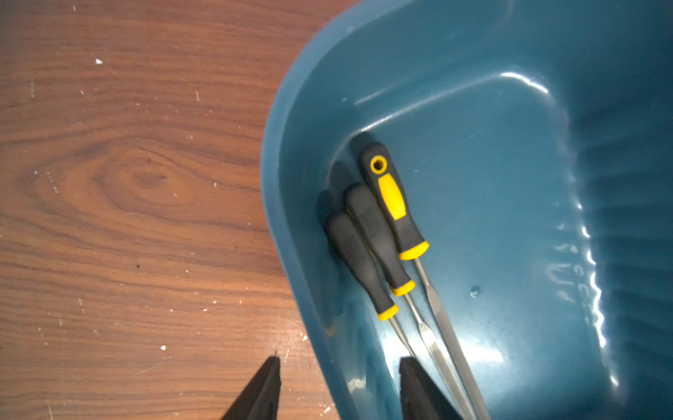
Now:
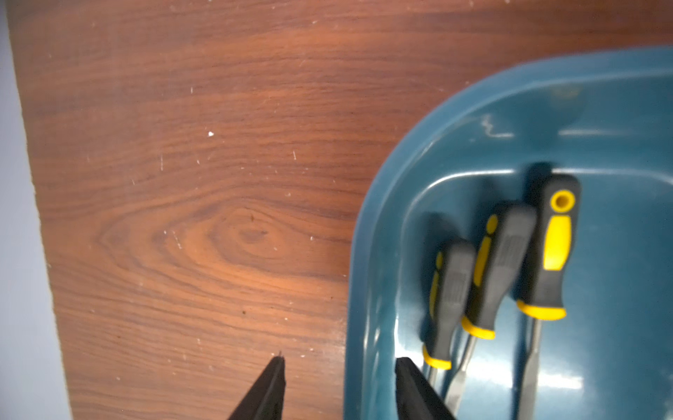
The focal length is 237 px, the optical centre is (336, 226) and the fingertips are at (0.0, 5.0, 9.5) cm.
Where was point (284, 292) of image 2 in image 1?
[185, 241]
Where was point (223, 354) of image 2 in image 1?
[111, 315]
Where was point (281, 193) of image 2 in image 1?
[182, 134]
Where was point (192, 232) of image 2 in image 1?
[73, 174]
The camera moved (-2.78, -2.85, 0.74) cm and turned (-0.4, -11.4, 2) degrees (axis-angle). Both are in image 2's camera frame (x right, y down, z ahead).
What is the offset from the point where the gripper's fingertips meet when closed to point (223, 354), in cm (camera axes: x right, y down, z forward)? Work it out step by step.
In image 1: (111, 315)
Lens distortion: small
With the camera's turn undone = (111, 315) rotated by (0.4, 11.4, -2) degrees = (190, 306)
Parallax in y = 306 - 354 = -48 px
Pixels from centre = 306 - 226 = 80 px
Depth = (focal length * move down - pixels from centre * move ahead) / parallax = (237 * (-2.85) - 80 * 0.74) / (-48) = (-675.45 - 59.2) / (-48) = -734.65 / (-48) = 15.3 cm
Right of the camera ~ -7.4 cm
Down from the camera ~ 7.7 cm
Offset = (right, down, depth) - fingertips = (-7.4, 7.7, 15.3) - (0.0, 5.0, 9.5) = (-7.4, 2.7, 5.8) cm
Between the fingers? no
